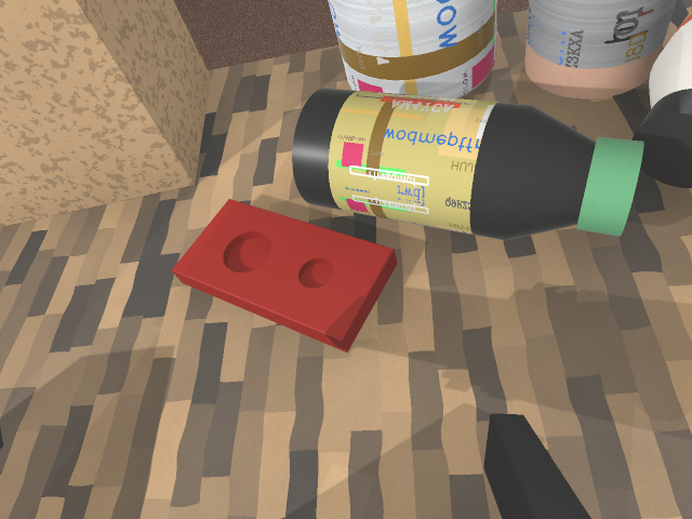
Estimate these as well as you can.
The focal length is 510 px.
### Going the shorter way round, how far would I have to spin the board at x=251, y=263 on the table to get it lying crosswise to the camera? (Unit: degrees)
29°

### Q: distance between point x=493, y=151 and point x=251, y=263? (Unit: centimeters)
10.0 cm

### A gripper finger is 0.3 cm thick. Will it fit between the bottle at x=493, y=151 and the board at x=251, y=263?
yes

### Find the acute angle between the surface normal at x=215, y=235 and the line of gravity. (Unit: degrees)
0°

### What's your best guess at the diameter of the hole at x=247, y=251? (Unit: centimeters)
2.0 cm

